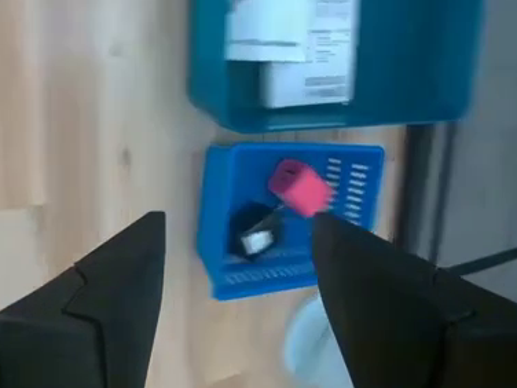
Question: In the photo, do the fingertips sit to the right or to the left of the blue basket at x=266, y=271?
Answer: Left

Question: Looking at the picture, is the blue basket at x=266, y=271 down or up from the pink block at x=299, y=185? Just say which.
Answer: Down

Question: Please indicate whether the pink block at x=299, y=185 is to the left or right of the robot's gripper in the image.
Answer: Right

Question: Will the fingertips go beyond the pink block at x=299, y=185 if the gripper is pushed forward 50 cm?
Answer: Yes

